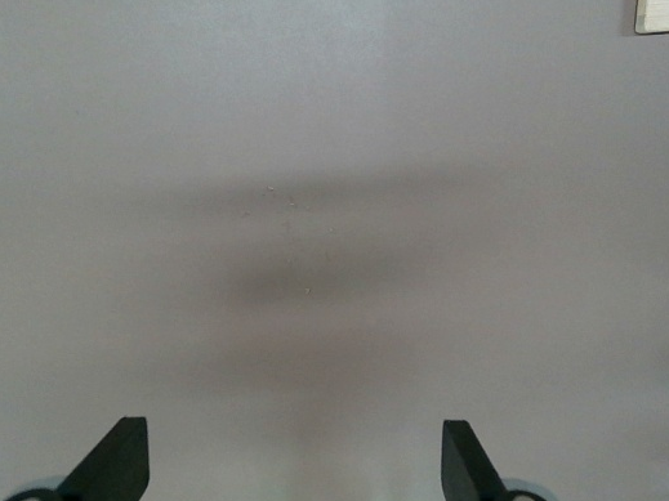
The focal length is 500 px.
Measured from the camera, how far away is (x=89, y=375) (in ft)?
1.971

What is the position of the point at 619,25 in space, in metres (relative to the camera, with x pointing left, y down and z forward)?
(-0.287, -0.228, 0.499)

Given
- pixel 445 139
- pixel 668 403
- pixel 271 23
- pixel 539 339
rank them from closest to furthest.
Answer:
pixel 271 23, pixel 445 139, pixel 539 339, pixel 668 403

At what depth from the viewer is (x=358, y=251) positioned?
0.564 meters

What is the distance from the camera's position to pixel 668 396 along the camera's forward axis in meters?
0.646

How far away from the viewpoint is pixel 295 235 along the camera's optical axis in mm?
554

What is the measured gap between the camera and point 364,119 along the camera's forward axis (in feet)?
1.697

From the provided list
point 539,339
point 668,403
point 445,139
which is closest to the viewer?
point 445,139

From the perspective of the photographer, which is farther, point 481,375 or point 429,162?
point 481,375

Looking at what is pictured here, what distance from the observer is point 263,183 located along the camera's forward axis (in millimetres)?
534

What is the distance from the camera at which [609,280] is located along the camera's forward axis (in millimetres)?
590

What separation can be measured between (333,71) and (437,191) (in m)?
0.169

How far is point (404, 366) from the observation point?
0.615 m

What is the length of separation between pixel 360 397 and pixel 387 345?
0.258ft

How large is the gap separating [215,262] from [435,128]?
28.0 centimetres

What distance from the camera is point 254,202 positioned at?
0.541 m

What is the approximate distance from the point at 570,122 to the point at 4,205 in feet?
2.009

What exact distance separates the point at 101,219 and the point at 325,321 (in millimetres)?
275

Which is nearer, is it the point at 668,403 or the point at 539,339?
the point at 539,339

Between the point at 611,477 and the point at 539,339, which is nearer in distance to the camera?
the point at 539,339

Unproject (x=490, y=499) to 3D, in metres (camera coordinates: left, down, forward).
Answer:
(-0.035, 0.057, 0.114)

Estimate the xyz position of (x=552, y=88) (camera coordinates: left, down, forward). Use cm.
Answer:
(-22.6, -16.9, 51.6)

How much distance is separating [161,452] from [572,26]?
0.686 m
